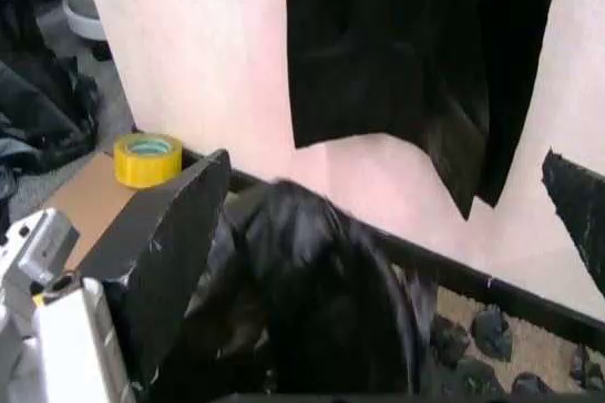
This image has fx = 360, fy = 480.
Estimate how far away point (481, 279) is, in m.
0.590
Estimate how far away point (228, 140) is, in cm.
69.3
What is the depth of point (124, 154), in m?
0.660
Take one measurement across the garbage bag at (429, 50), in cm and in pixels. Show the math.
Physical span ≈ 26.6 cm
Opposite edges: (288, 50), (540, 50)
Span in pixels = 540 − 288 = 252 px
